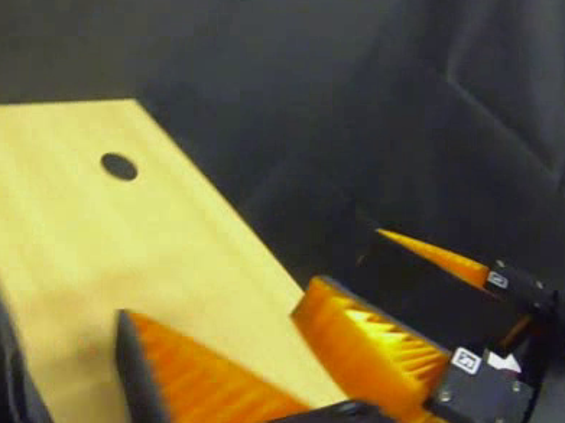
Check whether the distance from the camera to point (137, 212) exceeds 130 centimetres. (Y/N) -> N.
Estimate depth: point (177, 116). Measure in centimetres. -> Roughly 67.5 centimetres.
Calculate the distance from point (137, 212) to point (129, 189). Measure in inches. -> Roughly 1.6 inches.
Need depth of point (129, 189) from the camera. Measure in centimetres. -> Roughly 57.8 centimetres.
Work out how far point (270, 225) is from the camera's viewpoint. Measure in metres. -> Roughly 1.154 metres.
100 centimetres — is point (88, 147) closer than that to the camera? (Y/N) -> Y.
